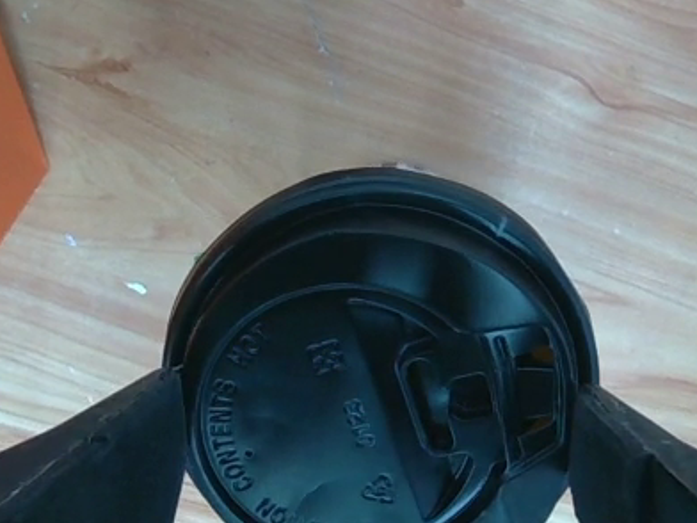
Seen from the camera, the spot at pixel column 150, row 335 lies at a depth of 27 centimetres.
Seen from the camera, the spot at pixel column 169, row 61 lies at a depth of 25 centimetres.
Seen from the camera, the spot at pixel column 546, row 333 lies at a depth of 14 centimetres.
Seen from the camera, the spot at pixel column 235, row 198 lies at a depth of 26 centimetres.
